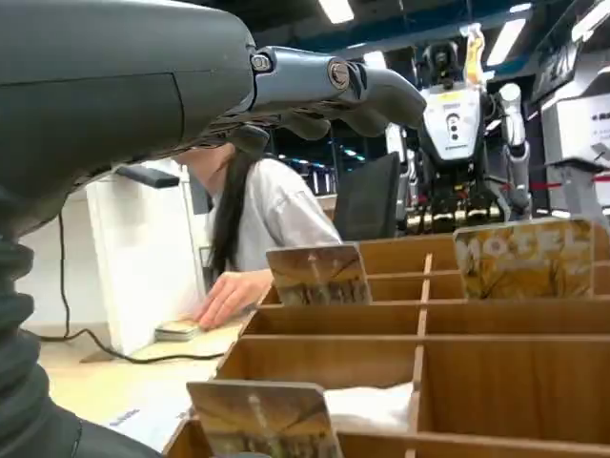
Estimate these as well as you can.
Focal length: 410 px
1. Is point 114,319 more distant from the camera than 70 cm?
nope
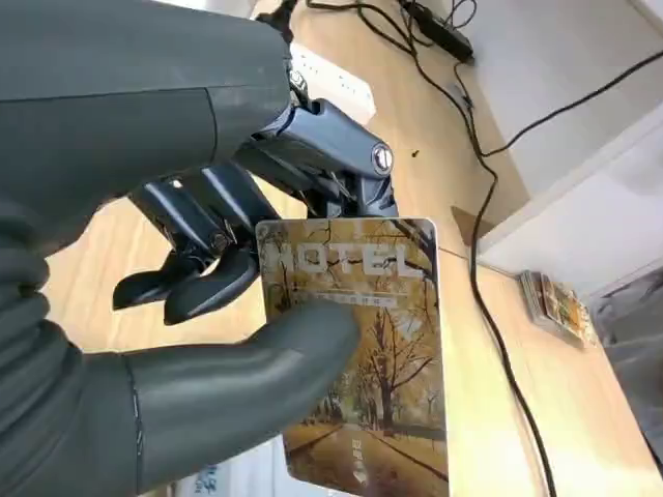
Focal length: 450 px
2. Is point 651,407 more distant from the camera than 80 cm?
nope
